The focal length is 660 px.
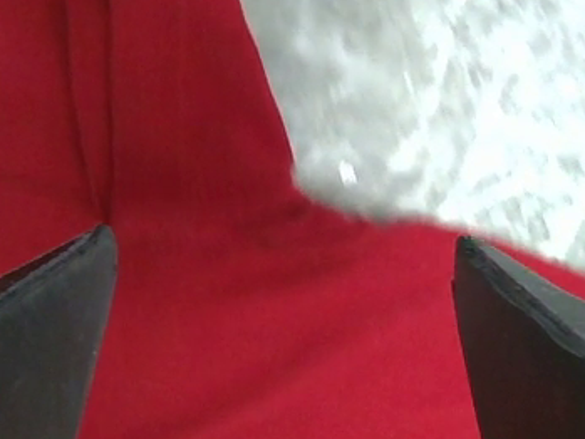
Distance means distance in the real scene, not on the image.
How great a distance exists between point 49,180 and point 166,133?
0.139 ft

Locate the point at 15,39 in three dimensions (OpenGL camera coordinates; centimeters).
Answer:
(-8.6, 5.6, -20.1)

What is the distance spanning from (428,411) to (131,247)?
7.69 inches

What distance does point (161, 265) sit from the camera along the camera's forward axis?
254mm

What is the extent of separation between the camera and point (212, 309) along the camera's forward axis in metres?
0.271

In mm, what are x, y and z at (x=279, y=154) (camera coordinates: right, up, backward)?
(-5, 25, -256)

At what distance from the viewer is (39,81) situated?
209 mm

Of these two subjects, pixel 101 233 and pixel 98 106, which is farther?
pixel 98 106

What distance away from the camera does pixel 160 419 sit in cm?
28.4

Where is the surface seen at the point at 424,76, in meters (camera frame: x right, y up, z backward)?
(0.056, 0.060, -0.271)

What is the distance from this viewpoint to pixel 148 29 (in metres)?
0.215

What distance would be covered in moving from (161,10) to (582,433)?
18.1 centimetres

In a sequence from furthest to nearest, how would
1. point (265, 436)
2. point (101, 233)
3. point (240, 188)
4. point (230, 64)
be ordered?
point (265, 436) → point (240, 188) → point (230, 64) → point (101, 233)

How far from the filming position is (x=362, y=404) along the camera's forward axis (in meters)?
0.332

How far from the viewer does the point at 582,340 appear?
87 mm

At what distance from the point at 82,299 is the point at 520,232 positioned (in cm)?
25.7

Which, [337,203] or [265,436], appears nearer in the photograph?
[337,203]

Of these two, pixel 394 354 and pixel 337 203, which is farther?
pixel 394 354

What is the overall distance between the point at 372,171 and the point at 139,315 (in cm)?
11.2

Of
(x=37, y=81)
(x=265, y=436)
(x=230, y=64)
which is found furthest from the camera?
(x=265, y=436)

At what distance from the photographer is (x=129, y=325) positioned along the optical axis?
25.9 centimetres

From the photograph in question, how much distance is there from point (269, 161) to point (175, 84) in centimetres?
4.9

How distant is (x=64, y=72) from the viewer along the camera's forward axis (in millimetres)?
211
